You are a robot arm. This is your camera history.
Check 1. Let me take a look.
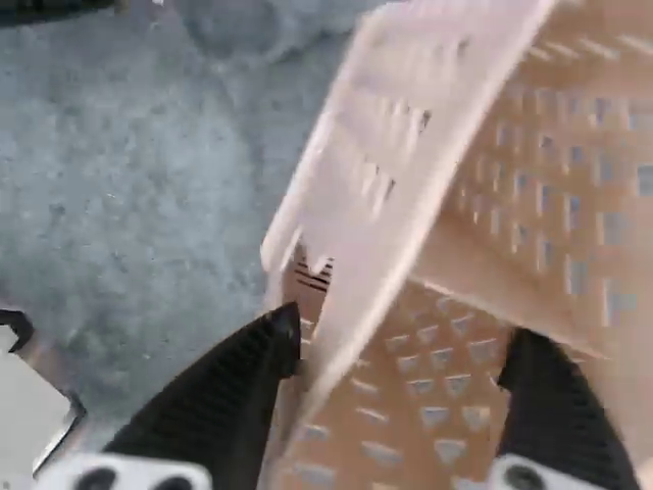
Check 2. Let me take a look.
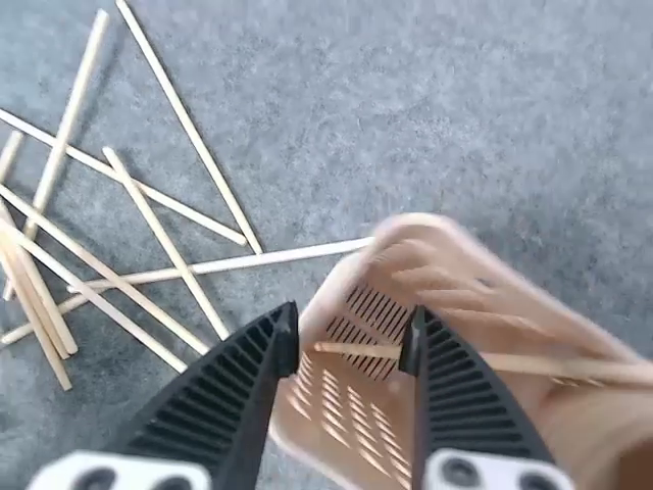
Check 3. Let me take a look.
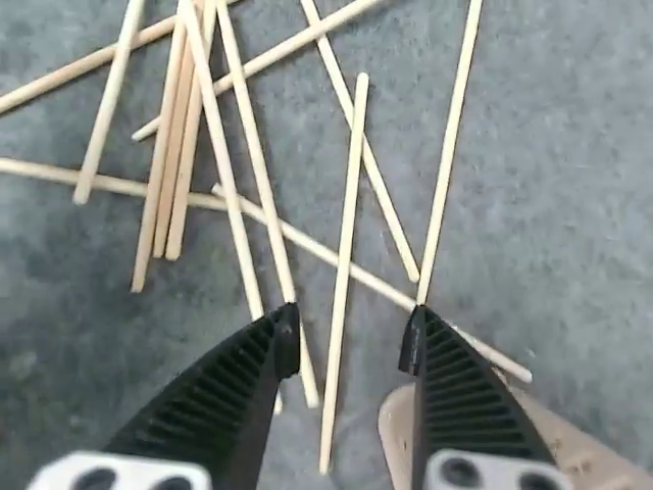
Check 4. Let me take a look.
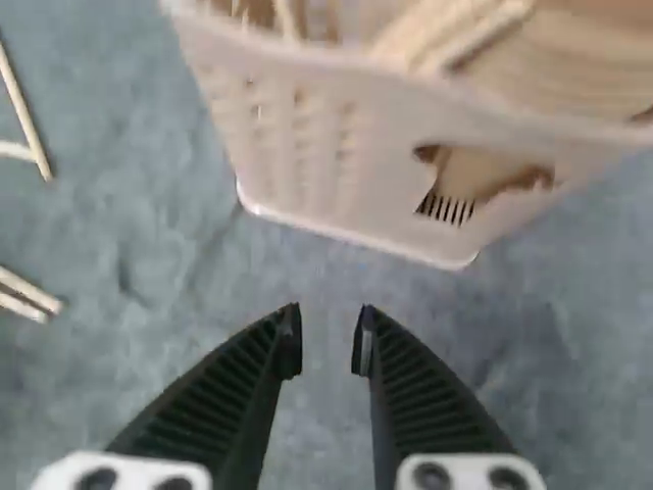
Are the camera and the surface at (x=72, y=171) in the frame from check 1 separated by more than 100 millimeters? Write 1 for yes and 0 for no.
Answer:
1
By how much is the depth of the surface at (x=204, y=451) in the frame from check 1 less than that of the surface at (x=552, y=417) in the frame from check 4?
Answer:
154 millimeters.
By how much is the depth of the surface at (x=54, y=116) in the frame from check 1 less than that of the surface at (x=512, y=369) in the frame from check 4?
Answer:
34 millimeters.
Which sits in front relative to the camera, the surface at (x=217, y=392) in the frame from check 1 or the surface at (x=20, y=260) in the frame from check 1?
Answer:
The surface at (x=217, y=392) in the frame from check 1.
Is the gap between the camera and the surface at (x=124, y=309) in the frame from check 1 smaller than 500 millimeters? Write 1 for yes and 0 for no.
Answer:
1
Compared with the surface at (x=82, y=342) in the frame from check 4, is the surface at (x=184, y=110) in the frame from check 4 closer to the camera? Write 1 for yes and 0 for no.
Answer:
0
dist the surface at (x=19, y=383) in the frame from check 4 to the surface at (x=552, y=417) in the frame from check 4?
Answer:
269 millimeters.
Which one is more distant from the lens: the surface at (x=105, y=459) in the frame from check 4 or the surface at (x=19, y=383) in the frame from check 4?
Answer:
The surface at (x=19, y=383) in the frame from check 4.
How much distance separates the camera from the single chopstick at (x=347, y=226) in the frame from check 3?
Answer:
239 millimeters.
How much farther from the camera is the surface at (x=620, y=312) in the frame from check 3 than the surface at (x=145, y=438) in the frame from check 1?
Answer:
185 millimeters.
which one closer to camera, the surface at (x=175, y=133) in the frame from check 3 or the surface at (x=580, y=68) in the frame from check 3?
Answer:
The surface at (x=175, y=133) in the frame from check 3.
